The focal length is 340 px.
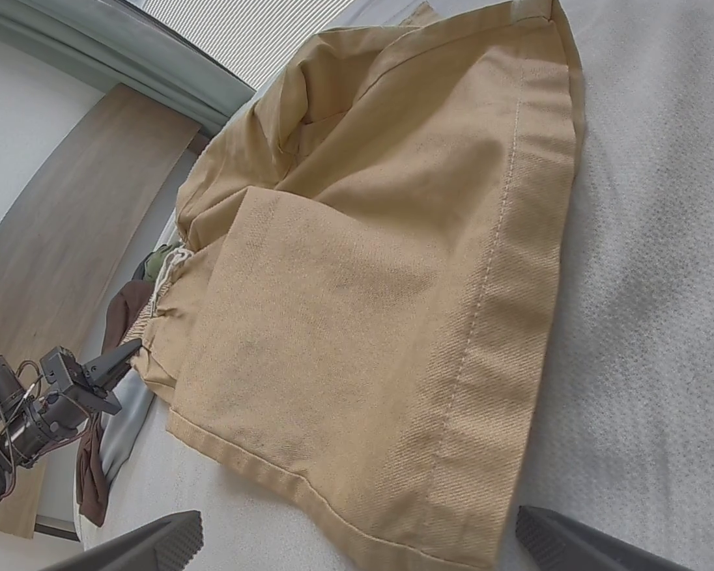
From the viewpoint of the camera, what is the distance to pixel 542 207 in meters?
0.091

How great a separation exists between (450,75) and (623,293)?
0.475 ft

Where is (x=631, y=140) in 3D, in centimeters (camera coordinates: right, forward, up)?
(8.9, 9.1, 5.2)

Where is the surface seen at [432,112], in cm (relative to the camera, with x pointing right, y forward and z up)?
(3.9, 16.9, 9.1)

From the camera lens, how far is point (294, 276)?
17.4 cm

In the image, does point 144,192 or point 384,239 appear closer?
point 384,239

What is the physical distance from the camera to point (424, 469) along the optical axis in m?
0.075

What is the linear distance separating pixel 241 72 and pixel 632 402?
4.889ft

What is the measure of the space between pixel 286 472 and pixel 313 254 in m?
0.104

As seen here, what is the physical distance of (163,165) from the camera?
1.115 meters

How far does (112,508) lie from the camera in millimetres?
315

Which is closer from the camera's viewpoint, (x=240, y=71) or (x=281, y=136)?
(x=281, y=136)

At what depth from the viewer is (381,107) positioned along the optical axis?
0.191 metres

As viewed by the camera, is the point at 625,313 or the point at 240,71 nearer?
the point at 625,313

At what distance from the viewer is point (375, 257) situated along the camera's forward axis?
0.480 ft

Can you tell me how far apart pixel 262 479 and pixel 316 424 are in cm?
3.7

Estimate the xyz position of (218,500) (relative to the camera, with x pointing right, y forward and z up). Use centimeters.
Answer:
(-7.9, 15.7, -11.8)

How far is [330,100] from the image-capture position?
0.215 meters

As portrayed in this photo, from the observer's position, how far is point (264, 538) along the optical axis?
0.389 feet

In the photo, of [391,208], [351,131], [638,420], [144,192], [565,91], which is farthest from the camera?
[144,192]

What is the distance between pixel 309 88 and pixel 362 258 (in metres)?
0.137

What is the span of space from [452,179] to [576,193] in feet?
0.155

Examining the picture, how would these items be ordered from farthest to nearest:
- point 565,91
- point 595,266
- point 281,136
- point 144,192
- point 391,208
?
1. point 144,192
2. point 281,136
3. point 391,208
4. point 565,91
5. point 595,266
